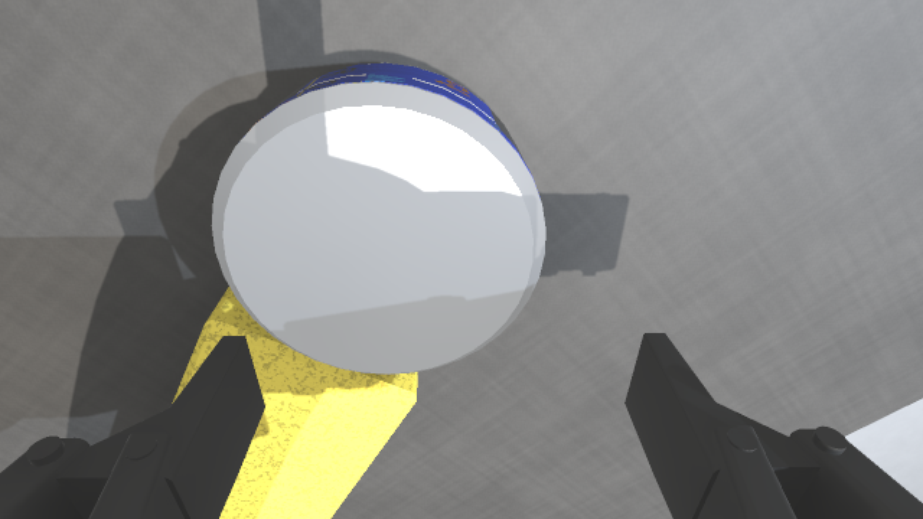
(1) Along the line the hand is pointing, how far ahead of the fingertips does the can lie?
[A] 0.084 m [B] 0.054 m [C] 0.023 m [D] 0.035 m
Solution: C
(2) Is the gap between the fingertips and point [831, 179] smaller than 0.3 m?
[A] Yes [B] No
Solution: A
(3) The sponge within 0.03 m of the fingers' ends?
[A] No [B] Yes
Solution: A
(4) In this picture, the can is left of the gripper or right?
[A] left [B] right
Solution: A
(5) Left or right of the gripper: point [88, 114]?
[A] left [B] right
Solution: A
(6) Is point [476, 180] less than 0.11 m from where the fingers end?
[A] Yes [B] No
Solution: A
